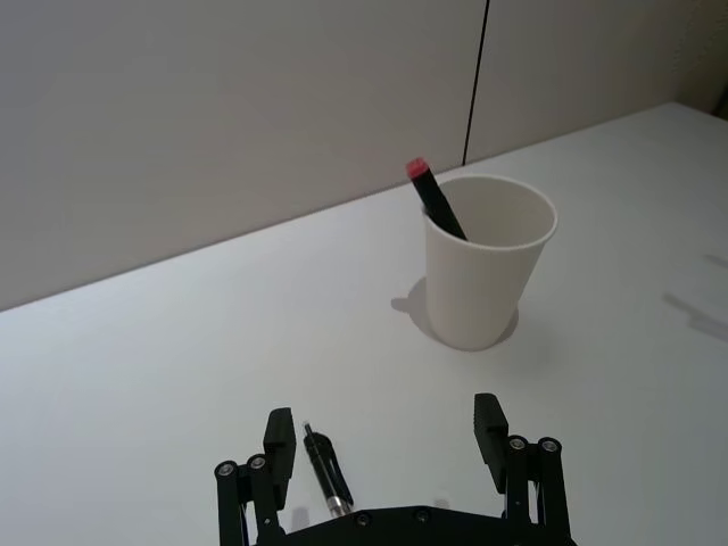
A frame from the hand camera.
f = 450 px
Prompt: What's the camera's distance to the pen @ 327,473? A rough figure will do.
Response: about 26 cm

Prompt: Pixel 276,381 — depth? A rough figure will do.
Response: about 32 cm

Prompt: Give me the range from the camera to pixel 546,460. A rough figure will do.
Response: about 15 cm

Prompt: So how far away from us is pixel 611,307 in this picture? A rough figure will do.
Response: about 38 cm

Prompt: distance pixel 605,507 and the pen @ 327,473
A rough figure will do.
Response: about 17 cm

Prompt: Estimate the distance between the camera and pixel 424,404. A rough figure will do.
Response: about 31 cm

Prompt: What distance separates pixel 542,106 from the camera? A rough figure will do.
Response: about 56 cm

Prompt: Tell me if pixel 257,331 is beyond 20 cm from the camera.
Response: yes

